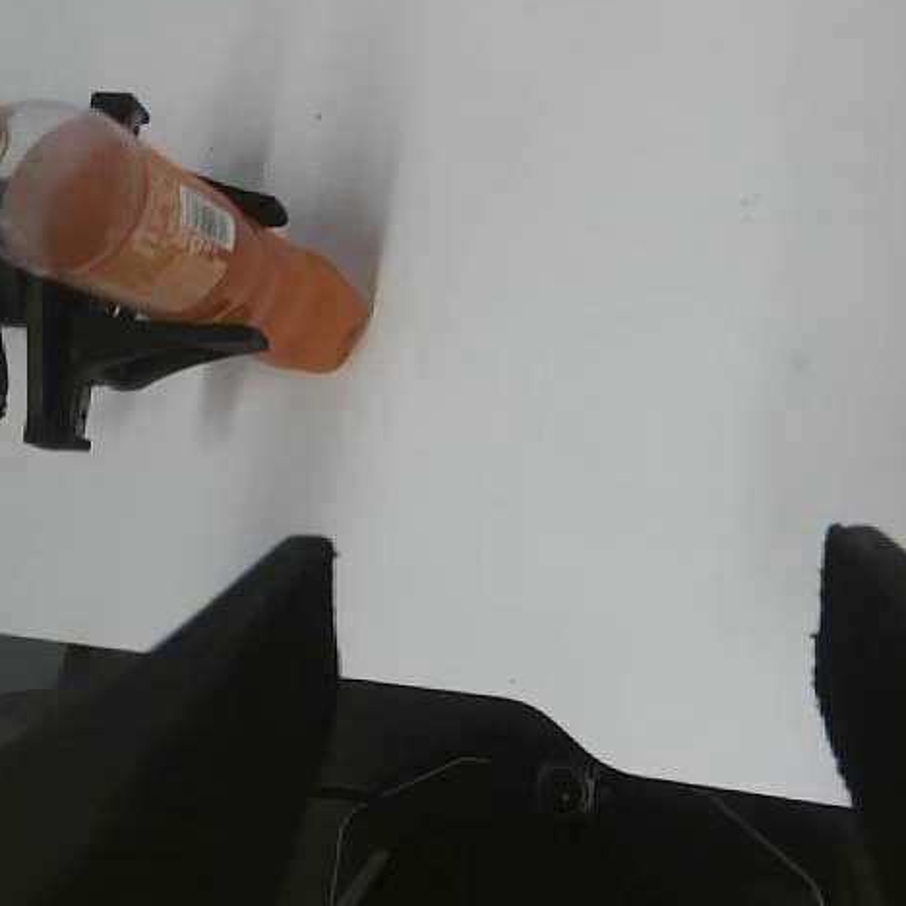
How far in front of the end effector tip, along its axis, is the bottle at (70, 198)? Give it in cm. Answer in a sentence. In the pointing direction, the distance still to close between the jaws and the bottle at (70, 198) is 22.6 cm.
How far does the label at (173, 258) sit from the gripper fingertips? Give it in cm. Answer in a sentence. The label at (173, 258) sits 30.0 cm from the gripper's fingertips.
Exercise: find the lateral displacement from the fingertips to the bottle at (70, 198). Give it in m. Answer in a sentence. The left/right displacement of the bottle at (70, 198) relative to the tool tip is 0.166 m to the left.
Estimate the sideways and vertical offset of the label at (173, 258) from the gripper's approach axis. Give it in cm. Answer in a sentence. To center the label at (173, 258) on the tool axis, the gripper moves 15.0 cm to the left and 2.5 cm down.
